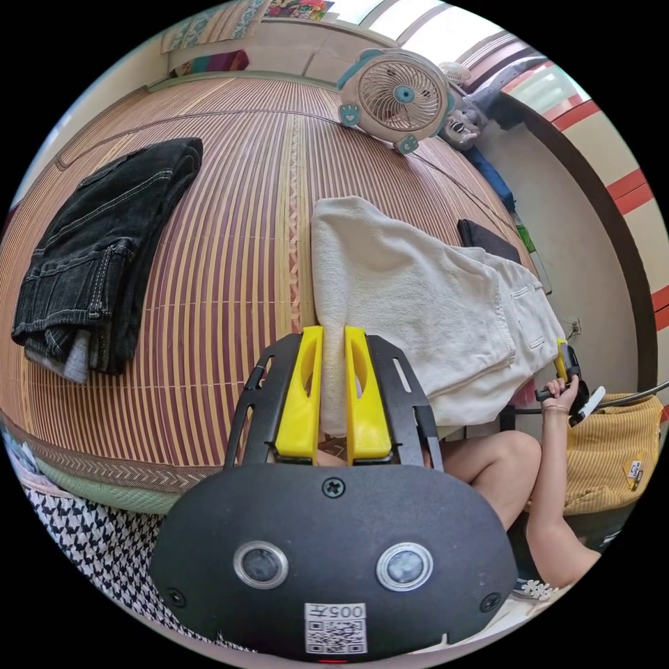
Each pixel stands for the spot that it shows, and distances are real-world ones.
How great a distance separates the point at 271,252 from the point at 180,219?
144 millimetres

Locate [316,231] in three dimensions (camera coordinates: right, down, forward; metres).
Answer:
(-0.024, -0.131, 0.218)

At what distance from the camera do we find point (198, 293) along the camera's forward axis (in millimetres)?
186

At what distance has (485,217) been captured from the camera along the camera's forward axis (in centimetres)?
61.5

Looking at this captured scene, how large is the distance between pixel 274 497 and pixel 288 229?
11.19 inches

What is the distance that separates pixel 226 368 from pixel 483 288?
460 millimetres

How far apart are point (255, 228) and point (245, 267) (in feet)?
0.204

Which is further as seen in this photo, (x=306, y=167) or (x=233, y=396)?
(x=306, y=167)

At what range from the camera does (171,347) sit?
0.553 feet

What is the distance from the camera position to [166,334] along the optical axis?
168 mm

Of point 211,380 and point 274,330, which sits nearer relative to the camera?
point 211,380

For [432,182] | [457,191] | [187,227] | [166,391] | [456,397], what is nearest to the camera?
[166,391]

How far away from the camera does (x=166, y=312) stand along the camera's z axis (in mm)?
170

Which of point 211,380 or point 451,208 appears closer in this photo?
point 211,380

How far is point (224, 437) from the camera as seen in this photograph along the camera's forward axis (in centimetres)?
17.4

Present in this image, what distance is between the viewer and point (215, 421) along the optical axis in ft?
0.572

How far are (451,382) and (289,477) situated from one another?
0.942 ft

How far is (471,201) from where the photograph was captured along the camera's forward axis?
596 millimetres

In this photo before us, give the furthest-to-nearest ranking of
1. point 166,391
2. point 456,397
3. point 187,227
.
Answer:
1. point 456,397
2. point 187,227
3. point 166,391

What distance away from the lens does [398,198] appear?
36.5cm

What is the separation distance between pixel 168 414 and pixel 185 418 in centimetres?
2.2

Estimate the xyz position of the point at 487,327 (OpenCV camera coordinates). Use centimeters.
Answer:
(30.5, -2.2, 32.4)

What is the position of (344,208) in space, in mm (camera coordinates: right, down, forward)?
(11, -168, 219)
